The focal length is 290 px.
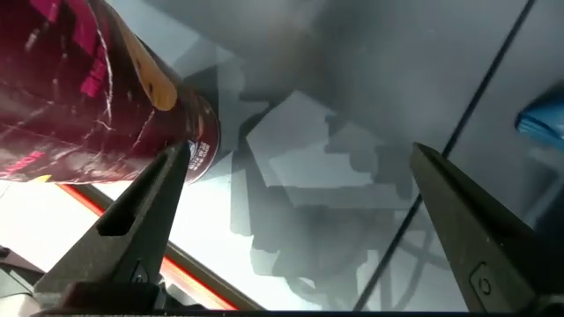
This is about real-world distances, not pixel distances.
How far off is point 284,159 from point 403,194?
0.080 meters

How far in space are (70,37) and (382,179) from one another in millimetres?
173

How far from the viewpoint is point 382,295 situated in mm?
172

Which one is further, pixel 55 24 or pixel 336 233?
pixel 336 233

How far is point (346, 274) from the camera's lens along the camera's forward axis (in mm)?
176

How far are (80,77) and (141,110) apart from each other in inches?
1.11

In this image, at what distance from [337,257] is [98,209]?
0.168 metres

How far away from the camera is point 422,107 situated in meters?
0.199

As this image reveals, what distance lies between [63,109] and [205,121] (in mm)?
99

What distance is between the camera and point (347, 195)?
0.187m

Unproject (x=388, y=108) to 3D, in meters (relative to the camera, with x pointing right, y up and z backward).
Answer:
(0.075, 0.034, -0.200)

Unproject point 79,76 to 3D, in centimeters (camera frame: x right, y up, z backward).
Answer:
(-5.3, 2.1, -7.5)

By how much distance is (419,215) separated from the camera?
18.3 centimetres

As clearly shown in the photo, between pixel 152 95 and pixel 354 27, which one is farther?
pixel 354 27

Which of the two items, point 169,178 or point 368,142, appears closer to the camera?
point 169,178

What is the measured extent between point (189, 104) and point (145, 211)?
79mm

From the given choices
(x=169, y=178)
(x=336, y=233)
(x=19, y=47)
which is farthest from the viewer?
(x=336, y=233)

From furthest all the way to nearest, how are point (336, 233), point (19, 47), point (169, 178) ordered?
1. point (336, 233)
2. point (169, 178)
3. point (19, 47)

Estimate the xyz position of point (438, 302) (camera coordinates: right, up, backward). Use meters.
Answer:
(0.094, -0.086, -0.170)

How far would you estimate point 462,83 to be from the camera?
0.203 metres

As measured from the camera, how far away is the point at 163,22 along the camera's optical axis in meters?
0.225

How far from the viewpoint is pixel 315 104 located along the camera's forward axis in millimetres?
203

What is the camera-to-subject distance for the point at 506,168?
0.617 ft
